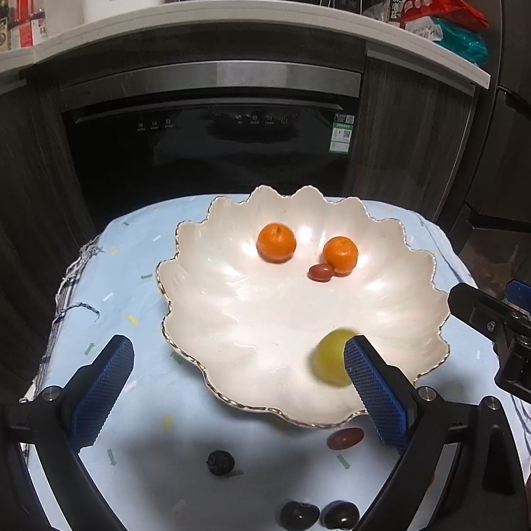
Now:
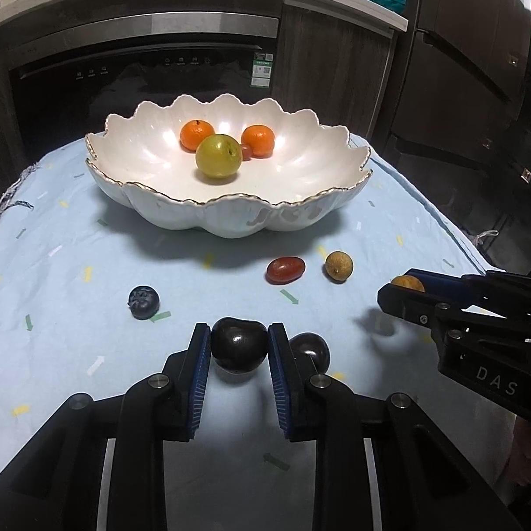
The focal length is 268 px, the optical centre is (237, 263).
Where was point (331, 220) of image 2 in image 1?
hidden
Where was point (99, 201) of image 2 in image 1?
hidden
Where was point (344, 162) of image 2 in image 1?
[425, 305]
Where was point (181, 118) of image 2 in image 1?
[259, 219]
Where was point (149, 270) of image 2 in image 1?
[225, 427]
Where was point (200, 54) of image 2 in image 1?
[276, 112]
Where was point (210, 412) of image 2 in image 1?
out of view
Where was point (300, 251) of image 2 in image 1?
hidden
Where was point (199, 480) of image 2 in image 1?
out of view
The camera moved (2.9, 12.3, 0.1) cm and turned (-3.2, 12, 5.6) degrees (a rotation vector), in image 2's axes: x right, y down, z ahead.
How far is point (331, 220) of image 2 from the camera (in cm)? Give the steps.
Same point in image 1: hidden, so can't triangulate
Estimated depth ≈ 25.4 cm
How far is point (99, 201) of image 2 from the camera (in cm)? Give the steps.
Same point in image 1: hidden, so can't triangulate
Estimated depth ≈ 24.6 cm
